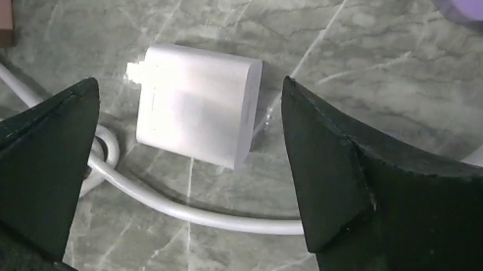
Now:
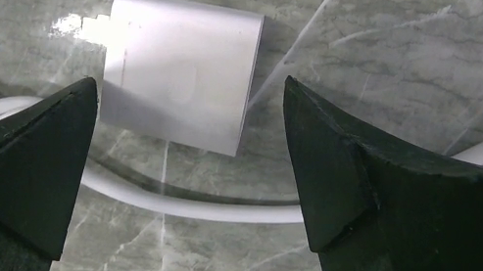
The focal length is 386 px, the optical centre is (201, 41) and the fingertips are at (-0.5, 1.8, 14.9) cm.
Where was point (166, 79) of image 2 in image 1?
[182, 108]
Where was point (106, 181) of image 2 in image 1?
[144, 193]
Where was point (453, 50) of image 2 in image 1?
[416, 88]
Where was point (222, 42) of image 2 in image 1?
[224, 79]
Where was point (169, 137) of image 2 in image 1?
[185, 152]
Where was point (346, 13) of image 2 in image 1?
[326, 58]
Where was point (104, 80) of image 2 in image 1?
[139, 108]
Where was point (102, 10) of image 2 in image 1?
[143, 57]
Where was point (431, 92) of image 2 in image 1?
[402, 123]
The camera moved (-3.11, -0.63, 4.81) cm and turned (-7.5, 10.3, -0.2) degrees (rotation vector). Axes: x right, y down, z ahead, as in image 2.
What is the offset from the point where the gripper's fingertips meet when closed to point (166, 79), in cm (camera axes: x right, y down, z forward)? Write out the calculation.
Match in image 1: (182, 108)
Lens distortion: small
With the camera's turn undone = (182, 108) rotated by (7.5, -10.3, 0.2) degrees = (112, 58)
Shift in x = 112 - 166 = -54 px
Pixels from centre = 112 - 201 = -89 px
Depth = (focal length * move right - pixels from centre * move ahead) / shift = (386 * (-3.11) - (-89) * 4.81) / (-54) = (-1200.46 - (-428.09)) / (-54) = -772.37 / (-54) = 14.3 cm
Right of the camera = (x - centre x) * depth / focal length = (166 - 201) * 14.3 / 386 = -1.3 cm
Down from the camera = (y - centre y) * depth / focal length = (79 - 41) * 14.3 / 386 = 1.4 cm
From the fingertips = (right, down, depth) - fingertips = (-1.3, 1.4, 14.3) - (-0.5, 1.8, 14.9) = (-0.8, -0.4, -0.6) cm
Between the fingers? yes
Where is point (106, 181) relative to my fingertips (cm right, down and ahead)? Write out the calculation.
Match in image 1: (144, 193)
Lens distortion: small
With the camera's turn undone = (144, 193) rotated by (7.5, -10.3, 0.2) degrees = (74, 142)
Shift in y = 142 - 181 = -39 px
Pixels from centre = 142 - 41 = 101 px
Depth = (focal length * move down - pixels from centre * move ahead) / shift = (386 * (-0.63) - 101 * 4.81) / (-39) = (-243.18 - 485.81) / (-39) = -728.99 / (-39) = 18.7 cm
Right of the camera = (x - centre x) * depth / focal length = (106 - 201) * 18.7 / 386 = -4.6 cm
Down from the camera = (y - centre y) * depth / focal length = (181 - 41) * 18.7 / 386 = 6.8 cm
From the fingertips = (right, down, depth) - fingertips = (-4.6, 6.8, 18.7) - (-0.5, 1.8, 14.9) = (-4.1, 5.0, 3.8) cm
Between the fingers? no
